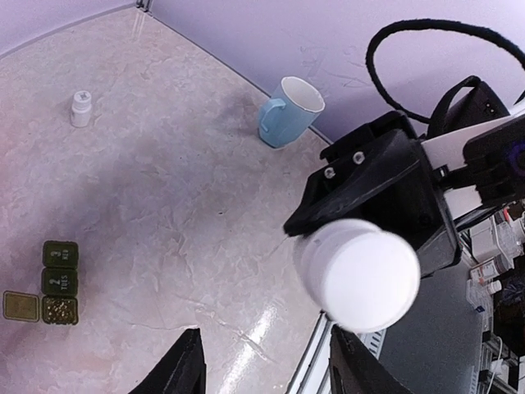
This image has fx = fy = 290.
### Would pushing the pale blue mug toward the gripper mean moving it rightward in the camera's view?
no

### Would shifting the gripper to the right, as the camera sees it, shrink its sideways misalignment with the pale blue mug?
yes

